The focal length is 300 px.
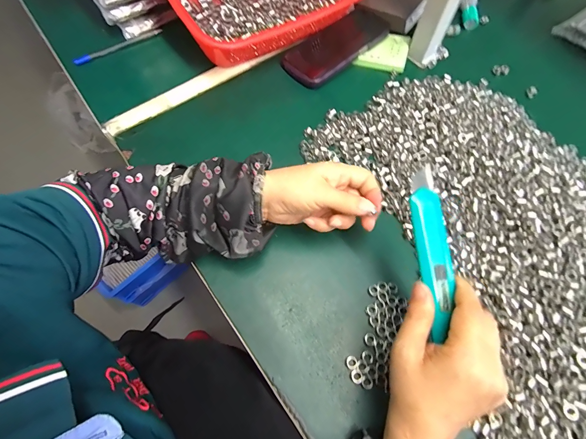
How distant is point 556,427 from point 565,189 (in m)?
0.239

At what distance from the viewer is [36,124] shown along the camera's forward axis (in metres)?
1.490

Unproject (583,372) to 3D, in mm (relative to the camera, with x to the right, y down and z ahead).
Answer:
(263, 138, 275)

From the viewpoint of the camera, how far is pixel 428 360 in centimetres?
21.3

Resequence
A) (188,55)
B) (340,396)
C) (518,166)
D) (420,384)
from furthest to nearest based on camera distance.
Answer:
1. (188,55)
2. (518,166)
3. (340,396)
4. (420,384)

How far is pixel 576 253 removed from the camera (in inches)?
12.49

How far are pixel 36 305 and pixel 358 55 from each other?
480 mm

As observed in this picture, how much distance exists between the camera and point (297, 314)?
1.029 ft

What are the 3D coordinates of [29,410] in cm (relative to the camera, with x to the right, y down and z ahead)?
(-13.8, 10.0, 15.9)

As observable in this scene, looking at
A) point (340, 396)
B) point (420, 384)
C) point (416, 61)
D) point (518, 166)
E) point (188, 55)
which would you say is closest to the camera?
point (420, 384)

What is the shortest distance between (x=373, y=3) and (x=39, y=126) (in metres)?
1.695

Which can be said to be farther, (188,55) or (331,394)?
(188,55)

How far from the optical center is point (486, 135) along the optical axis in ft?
1.254

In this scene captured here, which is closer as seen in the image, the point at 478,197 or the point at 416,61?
the point at 478,197

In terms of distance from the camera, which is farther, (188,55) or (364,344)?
(188,55)

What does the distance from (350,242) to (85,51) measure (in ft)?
1.684

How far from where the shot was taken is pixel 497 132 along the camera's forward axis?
38.9cm

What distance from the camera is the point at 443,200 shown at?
353 millimetres

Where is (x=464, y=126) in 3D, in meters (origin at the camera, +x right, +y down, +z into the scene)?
(0.219, -0.119, 0.390)

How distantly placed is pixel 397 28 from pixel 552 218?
352 mm

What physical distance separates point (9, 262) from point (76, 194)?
0.270 feet

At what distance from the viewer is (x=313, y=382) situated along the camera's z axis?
28.9 cm

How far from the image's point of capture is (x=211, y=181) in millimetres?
281
